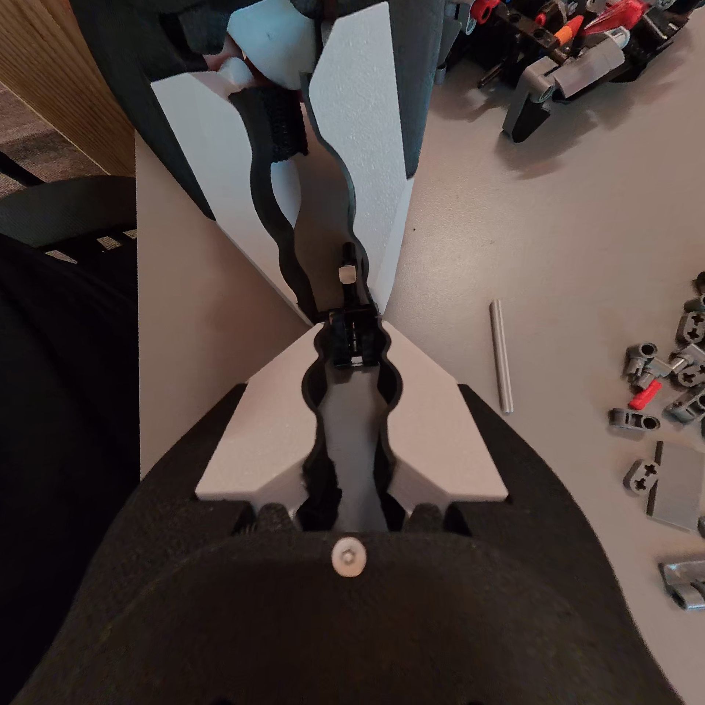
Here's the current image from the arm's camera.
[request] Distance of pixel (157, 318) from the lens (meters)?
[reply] 0.180 m or so.
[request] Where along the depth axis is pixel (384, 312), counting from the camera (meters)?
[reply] The camera is 0.161 m from pixel (384, 312).
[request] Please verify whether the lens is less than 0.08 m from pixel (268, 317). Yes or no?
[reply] no
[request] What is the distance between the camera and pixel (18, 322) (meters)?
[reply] Looks like 0.166 m.
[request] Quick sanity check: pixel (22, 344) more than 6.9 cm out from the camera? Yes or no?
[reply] yes
